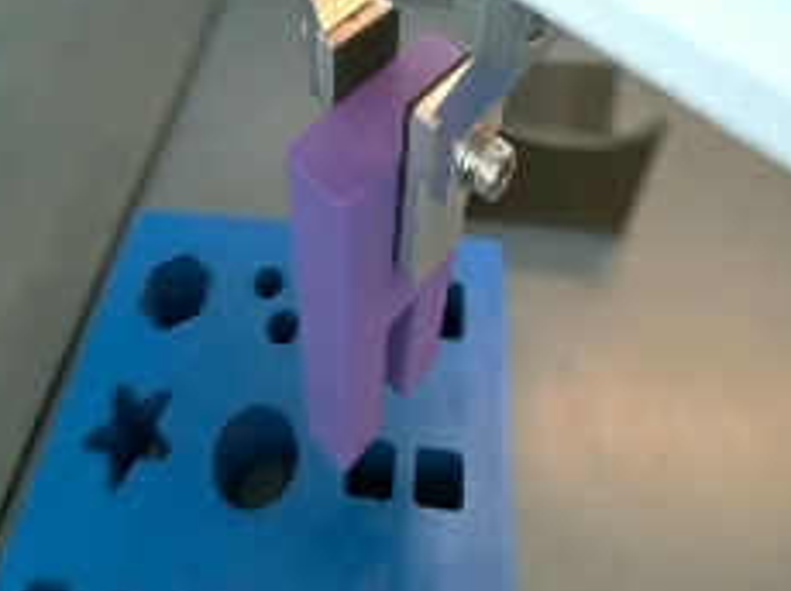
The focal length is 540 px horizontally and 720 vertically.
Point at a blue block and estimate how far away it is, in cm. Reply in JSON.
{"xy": [132, 582], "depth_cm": 23.8}
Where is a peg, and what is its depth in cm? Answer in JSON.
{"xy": [355, 273], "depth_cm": 13.6}
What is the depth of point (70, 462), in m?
0.266
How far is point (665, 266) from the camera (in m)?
0.371
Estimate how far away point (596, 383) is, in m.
0.332
